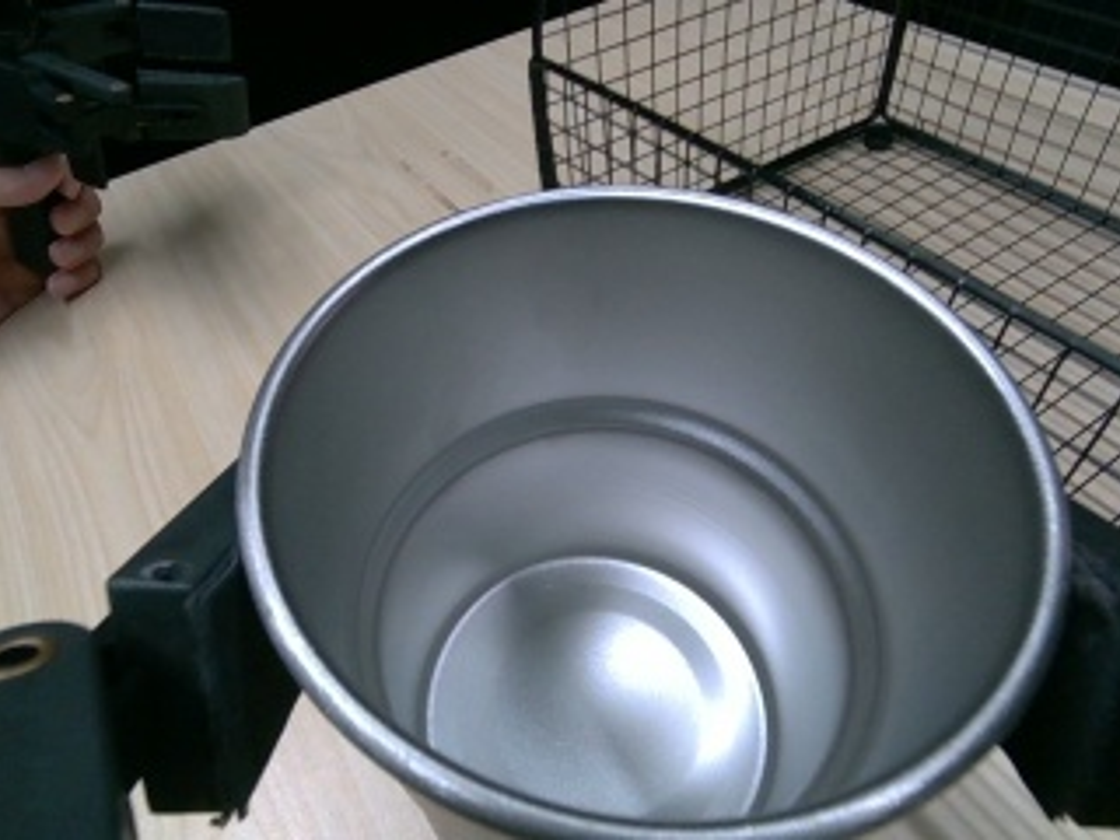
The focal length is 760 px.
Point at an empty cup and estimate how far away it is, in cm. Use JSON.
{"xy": [642, 526], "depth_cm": 11.5}
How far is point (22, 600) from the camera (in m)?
0.259
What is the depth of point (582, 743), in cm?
10.3
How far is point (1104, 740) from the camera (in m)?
0.062
